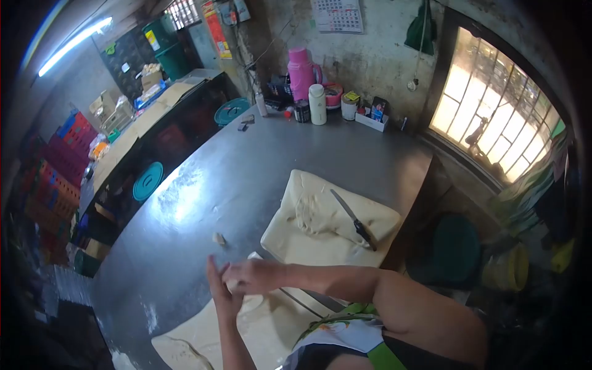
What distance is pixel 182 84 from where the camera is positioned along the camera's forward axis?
1765 millimetres

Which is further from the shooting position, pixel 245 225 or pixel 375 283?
pixel 245 225

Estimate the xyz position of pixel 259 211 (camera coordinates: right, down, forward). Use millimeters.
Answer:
(-136, 101, 819)

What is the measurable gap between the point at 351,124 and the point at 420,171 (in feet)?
1.569

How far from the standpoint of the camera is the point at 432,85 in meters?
0.601

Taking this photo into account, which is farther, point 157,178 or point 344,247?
point 157,178

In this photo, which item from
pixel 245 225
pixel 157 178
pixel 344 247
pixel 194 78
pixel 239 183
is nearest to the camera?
pixel 344 247

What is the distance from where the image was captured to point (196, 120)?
6.619ft

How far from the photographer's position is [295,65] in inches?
34.06

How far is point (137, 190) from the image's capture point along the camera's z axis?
144.6 centimetres

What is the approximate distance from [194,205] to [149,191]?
96.8 cm

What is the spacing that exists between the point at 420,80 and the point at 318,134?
64.4 centimetres

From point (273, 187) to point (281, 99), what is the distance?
68.0cm

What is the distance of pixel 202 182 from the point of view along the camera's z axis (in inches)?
37.41

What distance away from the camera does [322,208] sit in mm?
725

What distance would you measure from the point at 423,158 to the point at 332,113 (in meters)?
0.592

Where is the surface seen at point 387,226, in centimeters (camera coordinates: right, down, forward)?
(35.4, 13.9, 61.7)

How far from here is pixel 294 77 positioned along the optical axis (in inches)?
37.75

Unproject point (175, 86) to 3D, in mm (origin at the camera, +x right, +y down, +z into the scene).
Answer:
(-1447, -1270, 1803)

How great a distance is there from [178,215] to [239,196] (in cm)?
35.7

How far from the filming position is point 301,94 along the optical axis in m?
1.031

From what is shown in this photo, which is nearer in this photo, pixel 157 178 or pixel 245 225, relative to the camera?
pixel 245 225

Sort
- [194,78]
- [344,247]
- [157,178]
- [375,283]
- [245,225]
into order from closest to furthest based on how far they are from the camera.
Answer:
1. [375,283]
2. [344,247]
3. [245,225]
4. [157,178]
5. [194,78]
